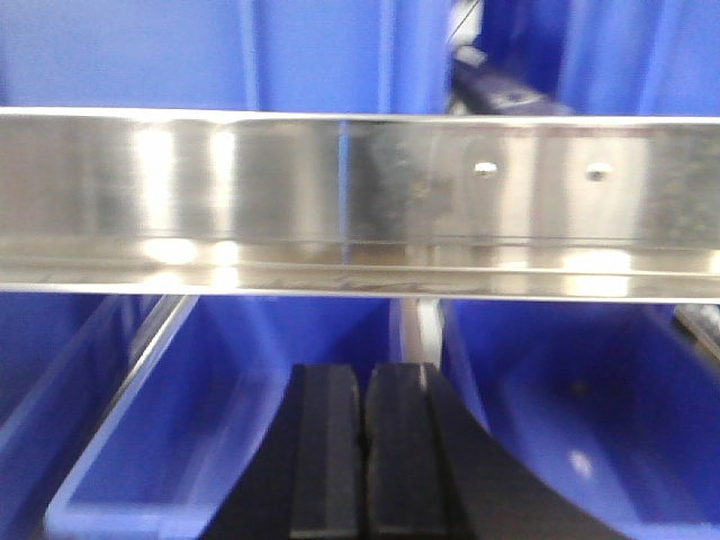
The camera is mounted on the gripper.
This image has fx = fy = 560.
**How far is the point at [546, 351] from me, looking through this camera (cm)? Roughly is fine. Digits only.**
94

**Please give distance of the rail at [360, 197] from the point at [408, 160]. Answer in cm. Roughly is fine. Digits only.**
3

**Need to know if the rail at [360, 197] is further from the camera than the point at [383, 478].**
yes

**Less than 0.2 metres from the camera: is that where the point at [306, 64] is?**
no

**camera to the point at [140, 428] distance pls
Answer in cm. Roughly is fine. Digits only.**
69

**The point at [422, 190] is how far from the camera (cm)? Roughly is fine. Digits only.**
28

